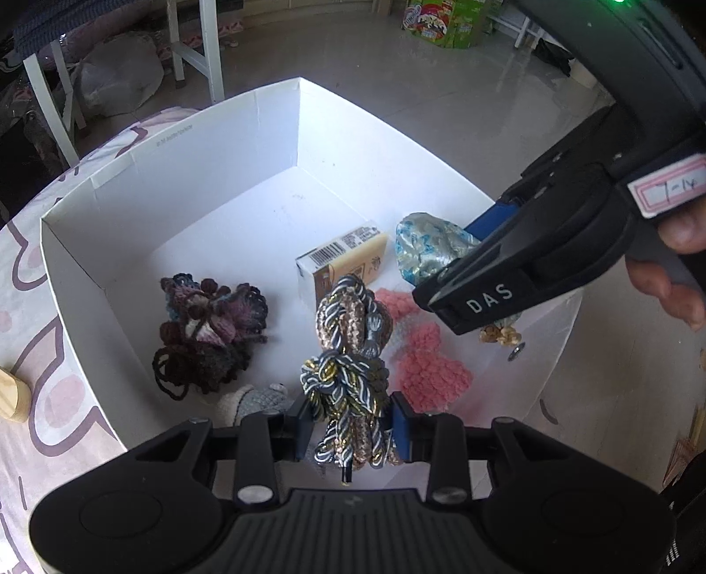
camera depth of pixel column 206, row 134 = 23 centimeters.
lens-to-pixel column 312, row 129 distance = 29 centimeters.
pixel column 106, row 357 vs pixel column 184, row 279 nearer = Pixel column 106, row 357.
